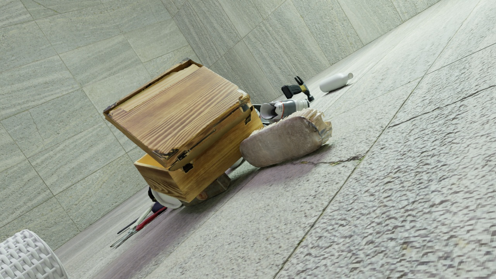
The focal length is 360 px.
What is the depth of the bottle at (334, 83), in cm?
132.2
